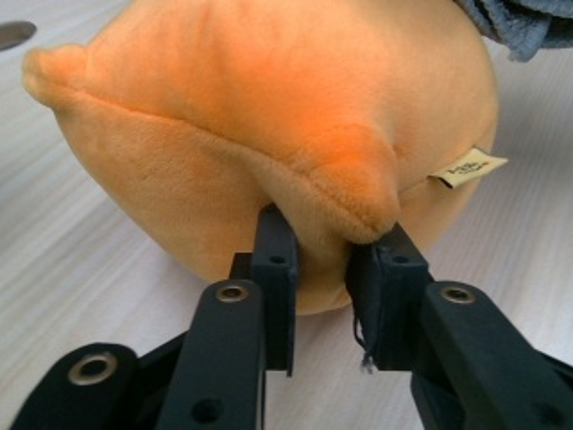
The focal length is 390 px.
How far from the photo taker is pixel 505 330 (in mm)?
60

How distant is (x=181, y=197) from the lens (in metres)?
0.097

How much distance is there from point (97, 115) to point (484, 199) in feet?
0.536

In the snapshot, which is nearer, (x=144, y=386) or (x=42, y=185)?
(x=144, y=386)

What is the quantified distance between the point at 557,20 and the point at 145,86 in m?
0.138

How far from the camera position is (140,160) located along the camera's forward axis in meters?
0.094

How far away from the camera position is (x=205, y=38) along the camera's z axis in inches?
3.99

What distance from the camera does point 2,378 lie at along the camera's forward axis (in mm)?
139

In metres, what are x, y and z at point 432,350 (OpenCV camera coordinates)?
(0.026, 0.024, 0.069)

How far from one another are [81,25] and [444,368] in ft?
1.166

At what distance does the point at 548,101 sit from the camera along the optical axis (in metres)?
0.223

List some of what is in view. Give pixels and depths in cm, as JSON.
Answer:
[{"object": "small yellow tag", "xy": [468, 167], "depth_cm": 11.1}, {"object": "plush toy", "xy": [267, 117], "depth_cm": 9.5}]

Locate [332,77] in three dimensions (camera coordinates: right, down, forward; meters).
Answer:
(0.012, -0.035, 0.099)

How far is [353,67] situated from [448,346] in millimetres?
72

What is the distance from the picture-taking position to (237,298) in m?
0.070

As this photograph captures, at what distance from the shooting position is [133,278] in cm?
16.3

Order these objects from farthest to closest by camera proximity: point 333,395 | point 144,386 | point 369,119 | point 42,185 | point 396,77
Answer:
point 42,185
point 333,395
point 396,77
point 369,119
point 144,386

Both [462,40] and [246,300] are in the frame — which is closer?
[246,300]
